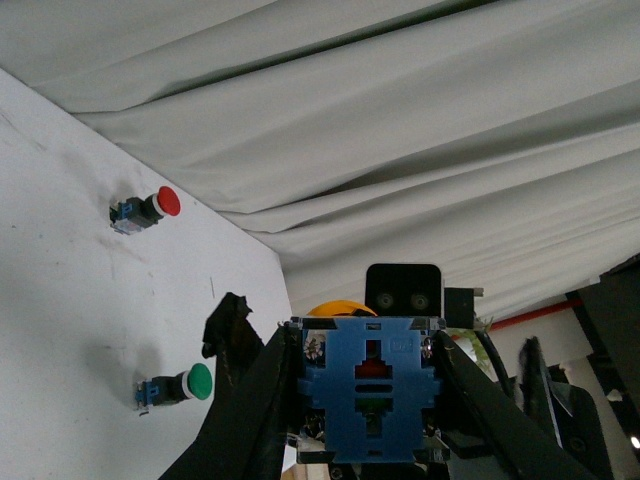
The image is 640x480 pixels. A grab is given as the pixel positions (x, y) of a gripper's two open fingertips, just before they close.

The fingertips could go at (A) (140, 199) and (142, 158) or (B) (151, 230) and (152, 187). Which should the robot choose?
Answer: B

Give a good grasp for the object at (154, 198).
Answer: [[140, 186], [162, 230]]

